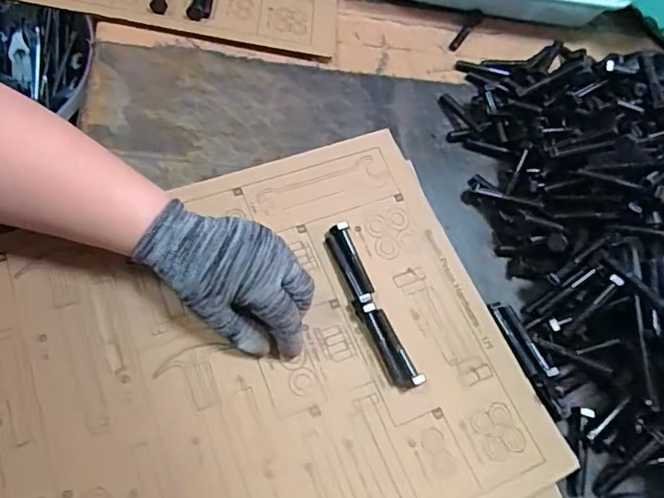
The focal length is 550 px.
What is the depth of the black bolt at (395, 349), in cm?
40.6
